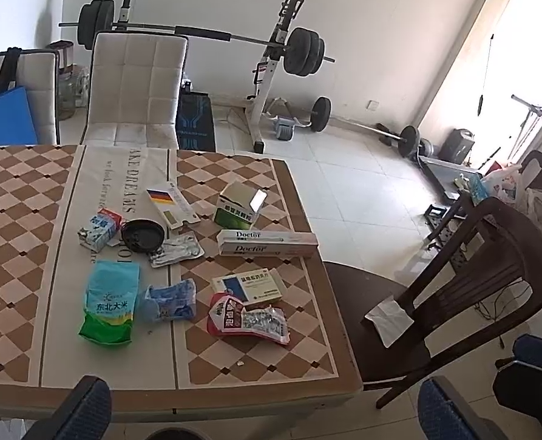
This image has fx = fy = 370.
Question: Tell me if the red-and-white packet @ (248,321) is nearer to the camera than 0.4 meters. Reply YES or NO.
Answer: NO.

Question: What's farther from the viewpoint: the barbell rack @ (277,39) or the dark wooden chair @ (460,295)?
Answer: The barbell rack sits farther back.

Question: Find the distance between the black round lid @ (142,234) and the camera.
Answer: I'd estimate 0.683 meters.

